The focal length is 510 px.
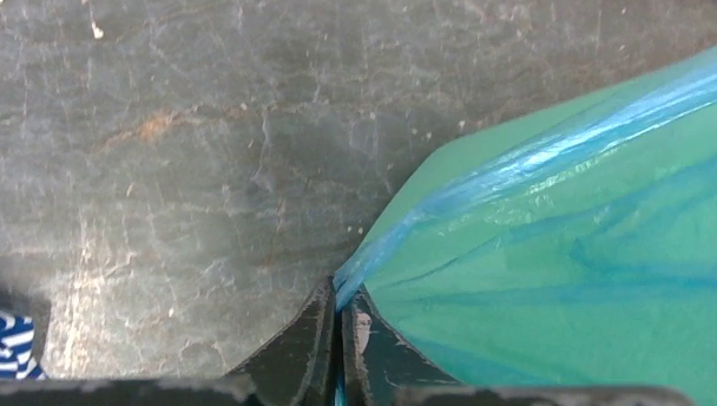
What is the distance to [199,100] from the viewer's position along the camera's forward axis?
289 mm

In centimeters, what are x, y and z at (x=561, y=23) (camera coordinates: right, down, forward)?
(14.6, -12.9, 37.3)

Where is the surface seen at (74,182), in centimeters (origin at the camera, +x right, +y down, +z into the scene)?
(-15.1, -1.1, 26.7)

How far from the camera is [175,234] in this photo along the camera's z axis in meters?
0.28

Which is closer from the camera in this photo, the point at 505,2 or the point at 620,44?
the point at 505,2

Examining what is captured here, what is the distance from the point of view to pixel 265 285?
30.1 cm

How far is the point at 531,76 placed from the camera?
36.4cm

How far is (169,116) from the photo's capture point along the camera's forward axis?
0.28 metres

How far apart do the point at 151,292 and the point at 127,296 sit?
0.041 ft

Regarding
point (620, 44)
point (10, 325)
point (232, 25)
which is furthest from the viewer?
point (620, 44)

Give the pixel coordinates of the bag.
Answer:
[604, 235]

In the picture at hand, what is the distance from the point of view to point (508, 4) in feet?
1.17

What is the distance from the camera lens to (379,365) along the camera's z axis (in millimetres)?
83

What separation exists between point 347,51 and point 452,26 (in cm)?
7.7

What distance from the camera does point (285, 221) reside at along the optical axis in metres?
0.30

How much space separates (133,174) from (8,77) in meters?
0.08

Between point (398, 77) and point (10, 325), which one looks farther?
point (398, 77)

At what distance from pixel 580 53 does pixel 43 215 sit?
0.37 meters
